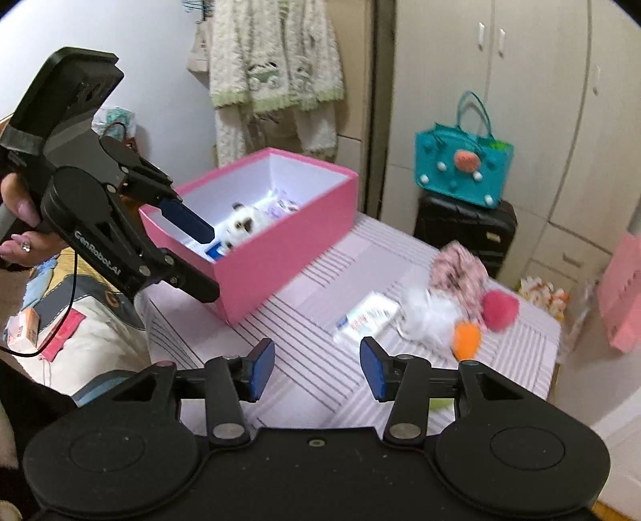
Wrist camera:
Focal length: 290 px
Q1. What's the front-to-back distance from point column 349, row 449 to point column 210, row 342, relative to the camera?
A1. Around 30.1 cm deeper.

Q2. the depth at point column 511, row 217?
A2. Around 82.4 cm.

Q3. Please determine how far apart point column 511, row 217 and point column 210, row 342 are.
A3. About 95.6 cm.

